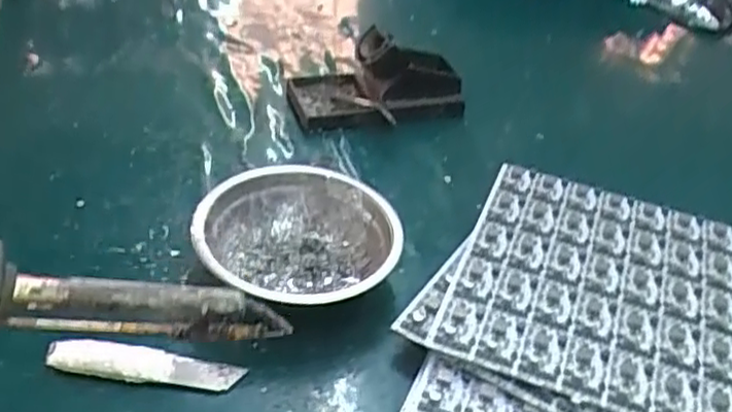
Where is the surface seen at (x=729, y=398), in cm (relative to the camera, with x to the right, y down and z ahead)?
(19.6, 10.4, 39.0)

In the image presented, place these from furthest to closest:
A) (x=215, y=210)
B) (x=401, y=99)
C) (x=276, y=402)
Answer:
(x=401, y=99) → (x=215, y=210) → (x=276, y=402)

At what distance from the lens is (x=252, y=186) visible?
481 mm

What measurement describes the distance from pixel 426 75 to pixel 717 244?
0.27m

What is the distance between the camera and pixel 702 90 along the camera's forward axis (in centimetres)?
61.5

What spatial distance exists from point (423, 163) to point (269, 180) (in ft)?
0.45

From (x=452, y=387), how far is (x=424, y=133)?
0.26 meters

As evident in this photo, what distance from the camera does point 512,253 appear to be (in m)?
0.47

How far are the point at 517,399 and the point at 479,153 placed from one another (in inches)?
10.13

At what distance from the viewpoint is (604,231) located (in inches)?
19.35

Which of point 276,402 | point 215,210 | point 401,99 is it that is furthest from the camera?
point 401,99

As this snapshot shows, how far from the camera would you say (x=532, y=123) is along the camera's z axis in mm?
634

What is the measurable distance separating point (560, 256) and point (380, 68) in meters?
0.23

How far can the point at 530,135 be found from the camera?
0.63 meters

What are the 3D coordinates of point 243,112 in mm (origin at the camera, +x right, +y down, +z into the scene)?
(-101, -77, 599)

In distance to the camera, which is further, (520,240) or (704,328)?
(520,240)

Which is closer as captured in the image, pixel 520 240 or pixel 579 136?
pixel 520 240

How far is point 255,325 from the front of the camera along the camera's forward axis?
0.983 ft

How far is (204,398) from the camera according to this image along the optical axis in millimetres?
395

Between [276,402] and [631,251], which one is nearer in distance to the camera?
[276,402]

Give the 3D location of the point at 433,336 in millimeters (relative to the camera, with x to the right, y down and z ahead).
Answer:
(38, 74, 409)

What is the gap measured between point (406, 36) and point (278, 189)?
368 mm

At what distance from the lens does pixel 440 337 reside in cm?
40.8
